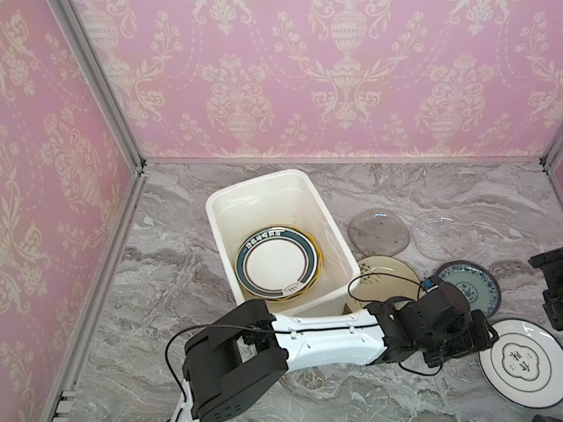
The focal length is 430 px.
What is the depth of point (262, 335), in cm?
51.1
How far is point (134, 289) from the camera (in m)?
0.981
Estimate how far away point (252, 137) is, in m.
1.209
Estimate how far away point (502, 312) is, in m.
0.944
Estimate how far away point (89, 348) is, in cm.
91.6
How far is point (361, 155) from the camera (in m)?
1.273
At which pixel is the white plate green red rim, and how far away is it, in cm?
(276, 262), 98.3 cm
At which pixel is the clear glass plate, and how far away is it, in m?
(374, 231), 1.082 m
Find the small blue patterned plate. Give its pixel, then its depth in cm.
(484, 290), 97.4 cm
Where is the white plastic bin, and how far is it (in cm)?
(284, 249), 99.8 cm
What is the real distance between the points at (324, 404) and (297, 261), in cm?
30.4
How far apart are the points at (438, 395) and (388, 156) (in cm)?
67.3
